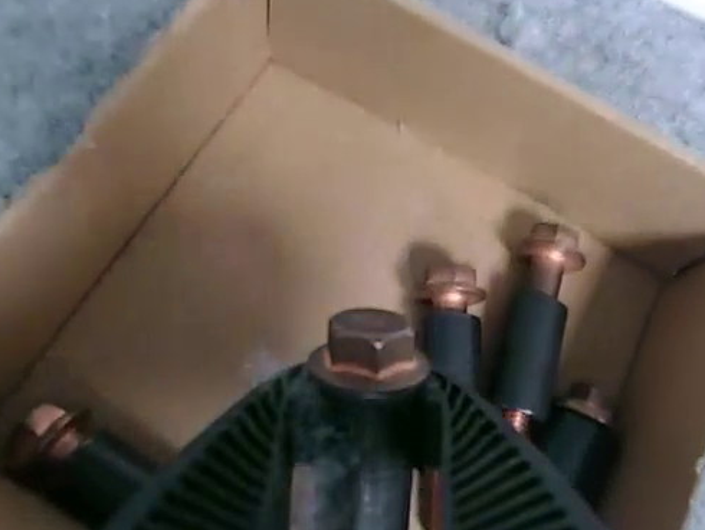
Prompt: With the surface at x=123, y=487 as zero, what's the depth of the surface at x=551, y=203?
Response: 2.2 in.

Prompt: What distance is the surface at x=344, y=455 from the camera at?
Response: 4.4 in.

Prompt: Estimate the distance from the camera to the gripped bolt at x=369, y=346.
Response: 4.4 in.

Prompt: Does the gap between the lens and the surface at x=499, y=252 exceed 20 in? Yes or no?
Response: No.

